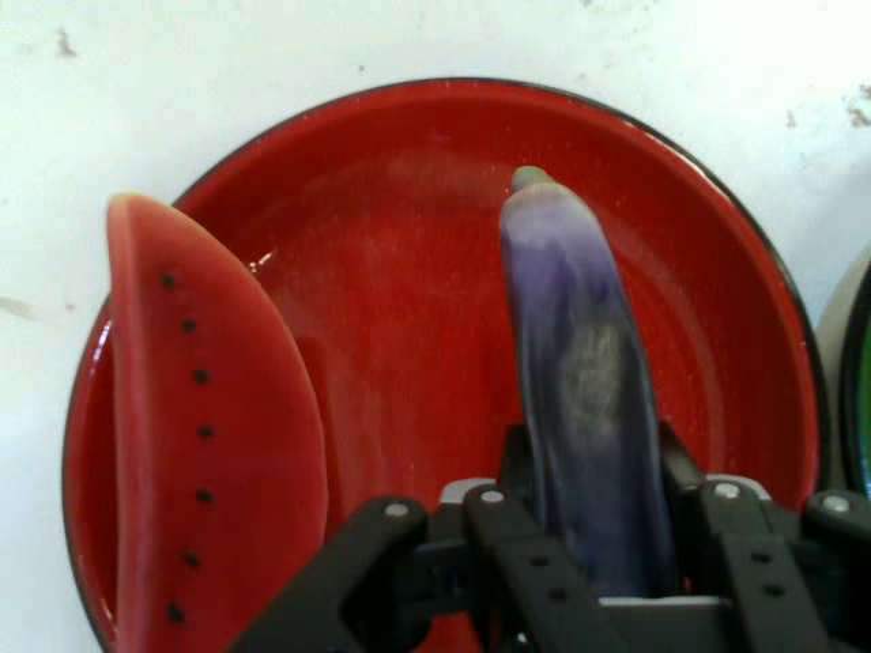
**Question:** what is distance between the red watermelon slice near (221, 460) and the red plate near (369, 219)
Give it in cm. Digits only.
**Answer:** 11.6

